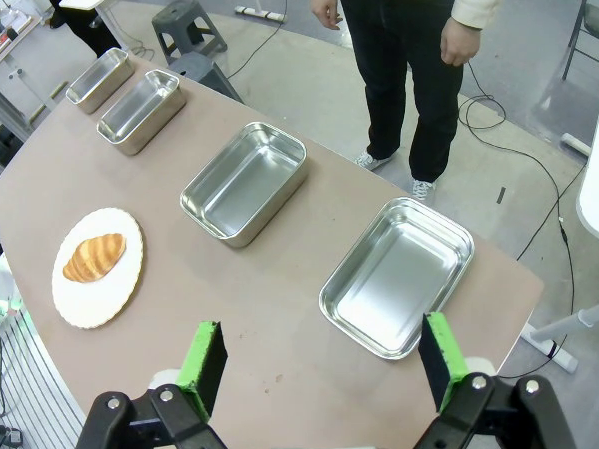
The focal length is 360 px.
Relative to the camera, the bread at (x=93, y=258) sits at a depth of 53.0 centimeters.
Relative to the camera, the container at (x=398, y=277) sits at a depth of 45.9 centimeters.
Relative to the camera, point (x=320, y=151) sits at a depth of 57.0 centimeters.
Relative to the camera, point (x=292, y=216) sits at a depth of 53.2 centimeters.
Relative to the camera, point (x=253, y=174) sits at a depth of 57.9 centimeters.
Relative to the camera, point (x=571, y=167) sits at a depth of 135.0 centimeters.
